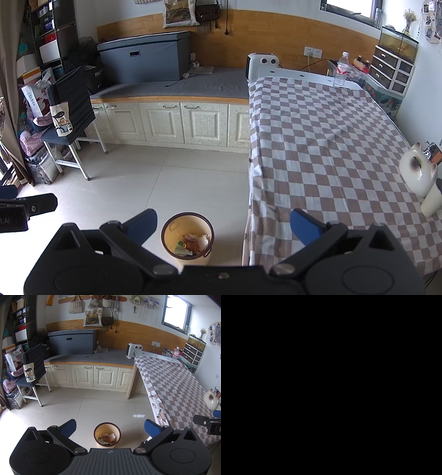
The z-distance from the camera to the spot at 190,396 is 0.6 m.
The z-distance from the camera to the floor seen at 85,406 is 1.4 m.
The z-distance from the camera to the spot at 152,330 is 1.4 m.
